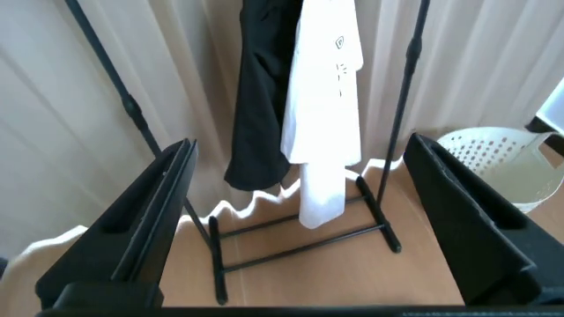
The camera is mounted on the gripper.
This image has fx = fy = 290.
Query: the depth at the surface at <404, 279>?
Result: about 3.7 feet
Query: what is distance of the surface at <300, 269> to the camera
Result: about 3.9 feet
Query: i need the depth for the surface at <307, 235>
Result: about 4.2 feet
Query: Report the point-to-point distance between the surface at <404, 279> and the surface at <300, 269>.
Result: about 1.4 feet
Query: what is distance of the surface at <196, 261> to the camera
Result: about 4.1 feet
